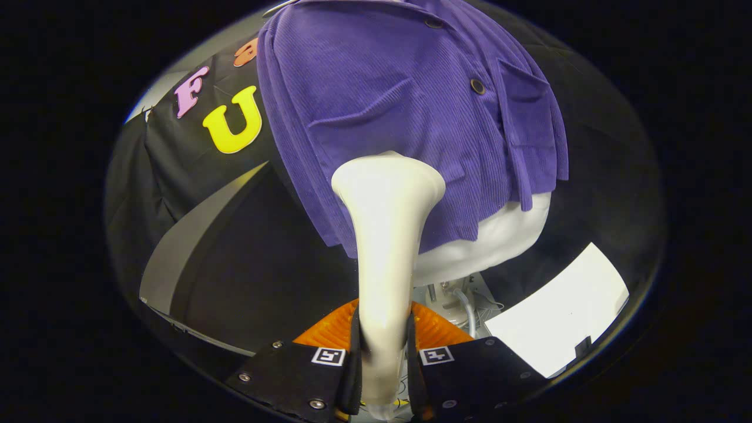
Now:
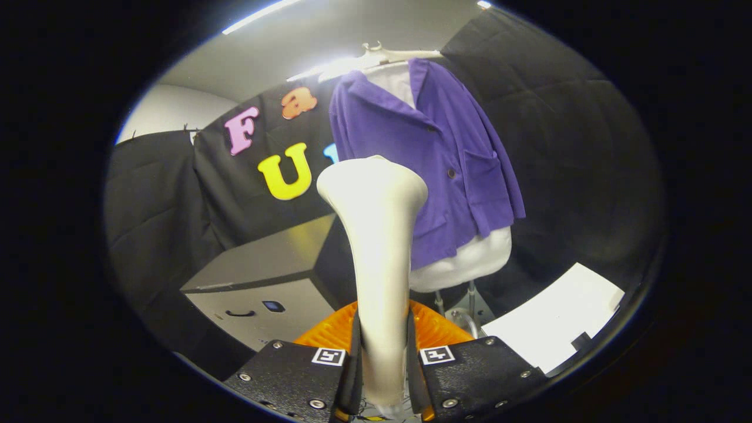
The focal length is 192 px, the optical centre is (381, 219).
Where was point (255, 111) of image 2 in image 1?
[205, 70]
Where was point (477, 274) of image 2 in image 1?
[495, 262]
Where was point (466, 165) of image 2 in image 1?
[503, 80]
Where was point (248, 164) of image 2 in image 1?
[193, 123]
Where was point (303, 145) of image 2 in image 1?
[252, 88]
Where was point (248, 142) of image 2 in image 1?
[194, 100]
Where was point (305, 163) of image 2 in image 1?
[254, 106]
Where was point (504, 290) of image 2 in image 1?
hidden
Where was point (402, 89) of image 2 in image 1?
out of view
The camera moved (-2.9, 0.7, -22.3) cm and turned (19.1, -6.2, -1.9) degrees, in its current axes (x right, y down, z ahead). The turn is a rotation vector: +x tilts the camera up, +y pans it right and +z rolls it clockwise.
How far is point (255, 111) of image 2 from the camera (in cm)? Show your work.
Same point in image 1: (205, 70)
Lens distortion: too large to triangulate
Depth by eye ≈ 83.7 cm
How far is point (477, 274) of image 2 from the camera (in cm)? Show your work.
Same point in image 1: (495, 262)
Lens distortion: too large to triangulate
Depth by eye ≈ 45.2 cm
